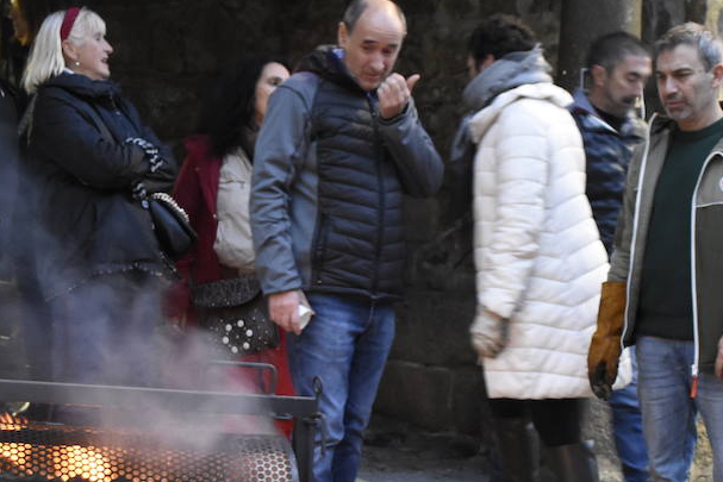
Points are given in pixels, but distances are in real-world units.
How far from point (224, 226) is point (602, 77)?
4.89 ft

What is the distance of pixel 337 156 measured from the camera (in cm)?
600

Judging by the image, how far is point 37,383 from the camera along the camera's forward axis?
4.04m

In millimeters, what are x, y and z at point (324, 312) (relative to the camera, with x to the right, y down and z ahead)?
(-114, 221, 5958)

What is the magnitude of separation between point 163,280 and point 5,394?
222 cm

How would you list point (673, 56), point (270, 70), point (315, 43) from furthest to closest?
1. point (315, 43)
2. point (270, 70)
3. point (673, 56)

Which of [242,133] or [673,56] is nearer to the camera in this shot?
[673,56]

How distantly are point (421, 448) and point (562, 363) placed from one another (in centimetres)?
362

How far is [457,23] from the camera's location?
32.9ft

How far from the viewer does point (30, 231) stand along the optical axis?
6.35m

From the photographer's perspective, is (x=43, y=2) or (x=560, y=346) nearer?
(x=560, y=346)

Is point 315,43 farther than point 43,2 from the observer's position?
Yes

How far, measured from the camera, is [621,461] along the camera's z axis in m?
7.14

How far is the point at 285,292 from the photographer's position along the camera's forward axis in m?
5.85

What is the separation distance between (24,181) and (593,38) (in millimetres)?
3141

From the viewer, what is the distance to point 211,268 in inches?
270

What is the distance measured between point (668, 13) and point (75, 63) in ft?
13.0

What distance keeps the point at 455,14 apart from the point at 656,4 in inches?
44.5

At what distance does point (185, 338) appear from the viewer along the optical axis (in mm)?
6452

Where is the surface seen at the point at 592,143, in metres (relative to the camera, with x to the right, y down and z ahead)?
(0.82, -0.34, 6.89)

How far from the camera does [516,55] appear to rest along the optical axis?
665cm

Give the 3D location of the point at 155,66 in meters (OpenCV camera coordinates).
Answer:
(-1.11, -0.94, 10.37)

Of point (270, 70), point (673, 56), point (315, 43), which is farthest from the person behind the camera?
point (315, 43)
